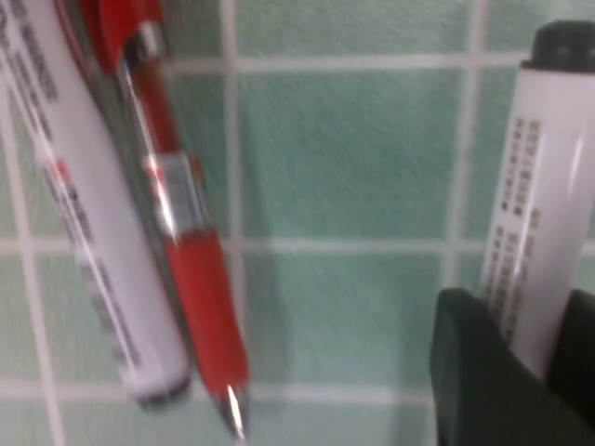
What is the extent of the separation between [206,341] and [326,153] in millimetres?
50

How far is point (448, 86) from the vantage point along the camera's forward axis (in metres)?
0.116

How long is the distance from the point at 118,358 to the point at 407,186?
74 millimetres

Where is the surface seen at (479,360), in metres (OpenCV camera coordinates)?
(0.029, 0.020, 0.087)

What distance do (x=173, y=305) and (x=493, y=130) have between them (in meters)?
0.081

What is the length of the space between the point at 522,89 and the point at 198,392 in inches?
4.05

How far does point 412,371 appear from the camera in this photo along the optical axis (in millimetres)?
139

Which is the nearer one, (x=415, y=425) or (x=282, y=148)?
(x=282, y=148)

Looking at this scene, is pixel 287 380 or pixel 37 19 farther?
pixel 287 380

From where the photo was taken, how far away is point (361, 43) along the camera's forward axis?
0.375ft

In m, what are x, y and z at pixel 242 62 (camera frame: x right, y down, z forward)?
(-0.010, -0.035, 0.117)

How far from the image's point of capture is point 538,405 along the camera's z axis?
7.4 centimetres

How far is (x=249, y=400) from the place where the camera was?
0.145m

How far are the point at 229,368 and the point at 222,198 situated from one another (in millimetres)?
39

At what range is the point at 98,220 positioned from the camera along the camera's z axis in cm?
11.5

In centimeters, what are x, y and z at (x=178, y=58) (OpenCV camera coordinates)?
(-2.3, -3.6, 11.7)

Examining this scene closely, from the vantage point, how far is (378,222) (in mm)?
127

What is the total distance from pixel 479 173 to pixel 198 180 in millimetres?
60

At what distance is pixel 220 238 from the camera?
13.1cm

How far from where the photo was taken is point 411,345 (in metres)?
0.137

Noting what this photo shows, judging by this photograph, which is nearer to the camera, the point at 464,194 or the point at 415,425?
the point at 464,194
